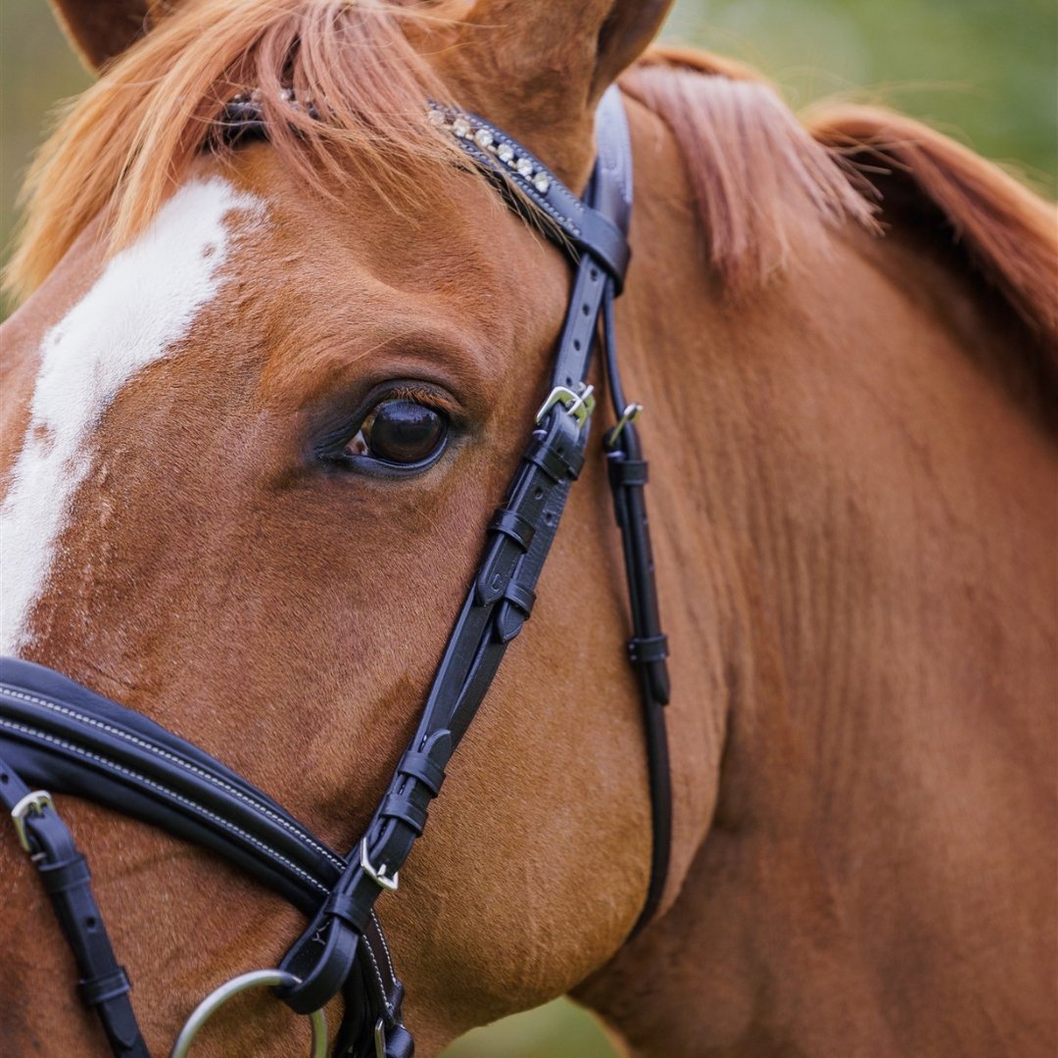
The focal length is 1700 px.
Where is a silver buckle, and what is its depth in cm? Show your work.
Location: (24, 810)
Edge pixels: (18, 842), (40, 791)
Span in pixels = √((40 − 18)² + (842 − 791)²) = 56 px
Real span ≈ 2.1 cm
Distance = focal length × real span ÷ span in pixels = 1700 × 2.1 ÷ 56 = 63.8 cm
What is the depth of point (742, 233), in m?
0.844
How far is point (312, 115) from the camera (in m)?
0.740
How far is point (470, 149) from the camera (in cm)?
74.9
